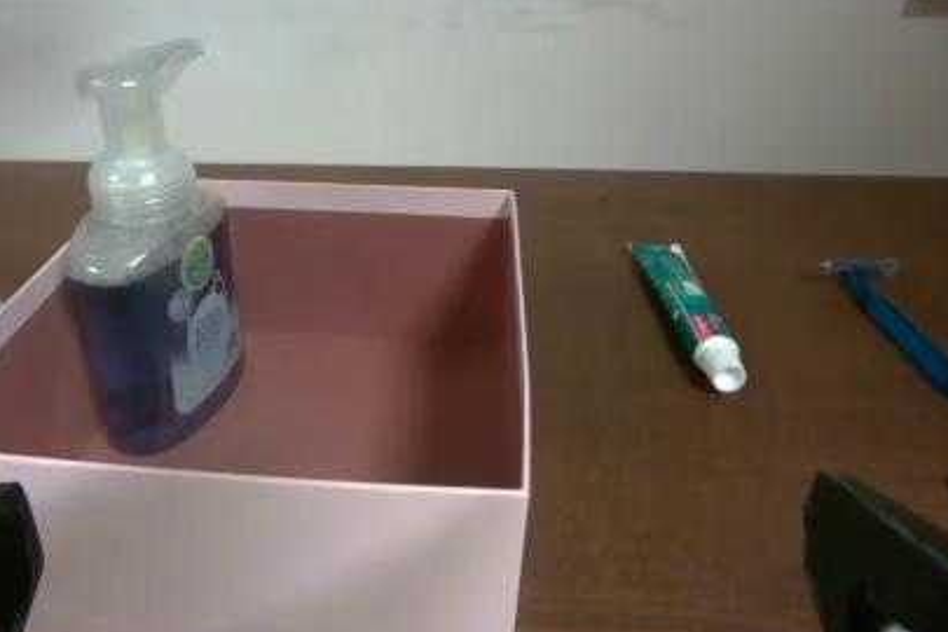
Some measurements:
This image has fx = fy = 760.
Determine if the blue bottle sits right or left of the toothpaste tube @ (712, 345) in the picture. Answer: left
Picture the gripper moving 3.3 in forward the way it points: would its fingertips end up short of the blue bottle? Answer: yes
